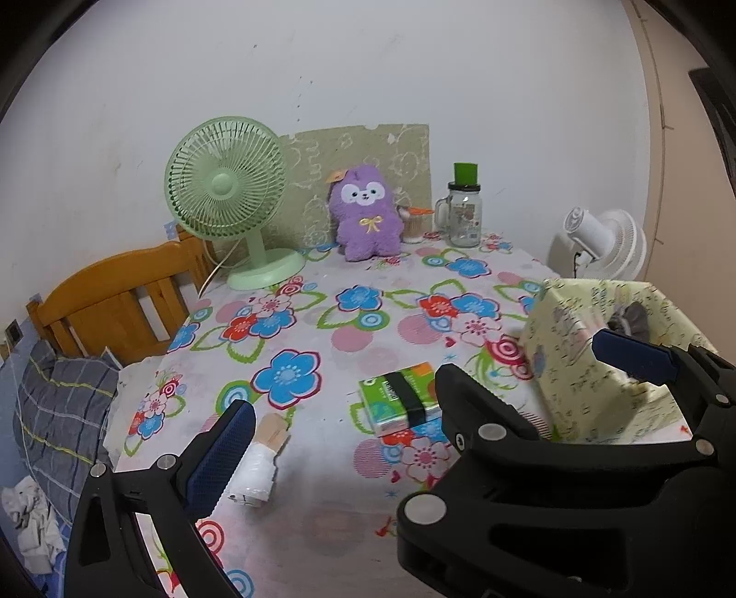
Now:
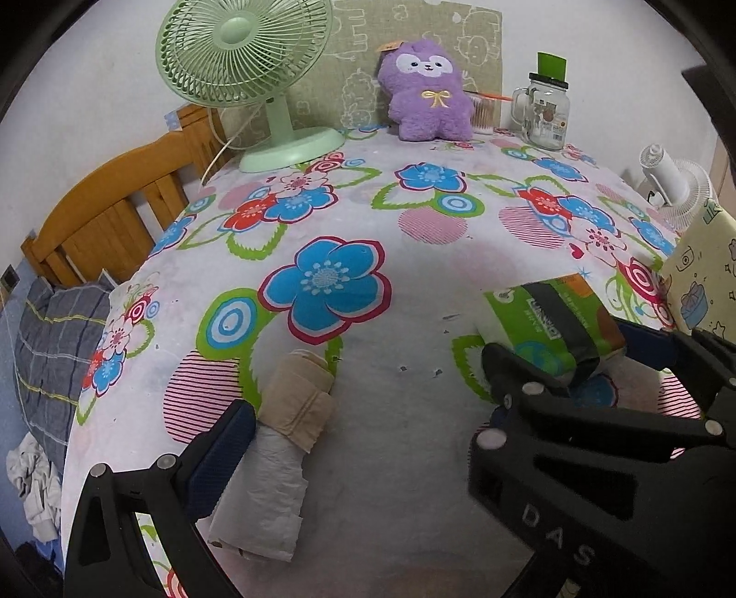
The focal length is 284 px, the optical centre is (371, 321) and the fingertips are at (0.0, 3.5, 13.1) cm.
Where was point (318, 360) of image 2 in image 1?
[282, 416]
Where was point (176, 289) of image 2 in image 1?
[196, 377]
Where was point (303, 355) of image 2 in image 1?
[274, 413]
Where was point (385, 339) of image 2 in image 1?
[316, 406]
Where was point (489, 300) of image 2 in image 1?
[360, 384]
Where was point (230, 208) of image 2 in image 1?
[225, 322]
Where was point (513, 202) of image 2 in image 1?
[412, 312]
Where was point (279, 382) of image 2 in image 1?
[263, 425]
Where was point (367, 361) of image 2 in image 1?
[306, 417]
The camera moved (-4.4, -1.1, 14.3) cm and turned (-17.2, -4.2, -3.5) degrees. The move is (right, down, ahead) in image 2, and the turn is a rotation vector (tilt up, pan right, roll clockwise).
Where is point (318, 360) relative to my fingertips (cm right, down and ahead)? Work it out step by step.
In image 1: (282, 416)
Lens distortion: too large to triangulate
Depth by eye ≈ 12.8 cm
Right of the camera = (x − centre x) × depth / focal length = (318 − 371) × 12.8 / 284 = -2.4 cm
Down from the camera = (y − centre y) × depth / focal length = (360 − 321) × 12.8 / 284 = 1.8 cm
From the fingertips = (right, down, depth) − fingertips = (-2.4, 1.8, 12.8) − (0.0, 3.5, 13.1) = (-2.4, -1.7, -0.3) cm
Would closing now pinch that exact spot? maybe
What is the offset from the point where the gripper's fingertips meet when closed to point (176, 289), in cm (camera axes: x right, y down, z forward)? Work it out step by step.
In image 1: (196, 377)
Lens distortion: too large to triangulate
Depth by eye ≈ 19.3 cm
Right of the camera ≈ -16.0 cm
Down from the camera ≈ -2.7 cm
From the fingertips = (right, down, depth) − fingertips = (-16.0, -2.7, 19.3) − (0.0, 3.5, 13.1) = (-16.0, -6.2, 6.2) cm
Would closing now pinch that exact spot? no
